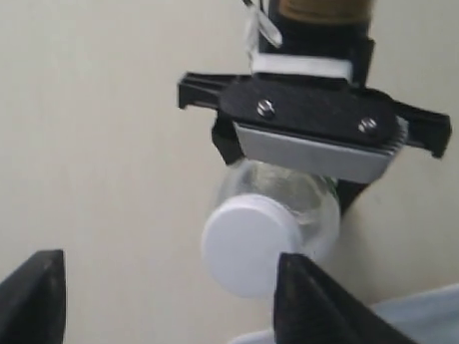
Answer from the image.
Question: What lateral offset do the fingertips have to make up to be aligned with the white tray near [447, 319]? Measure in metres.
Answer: Right: 0.206 m.

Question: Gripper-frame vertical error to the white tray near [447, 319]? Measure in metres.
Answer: Down: 0.172 m.

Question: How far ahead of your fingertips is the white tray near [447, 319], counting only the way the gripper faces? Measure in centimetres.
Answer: 20.4 cm.

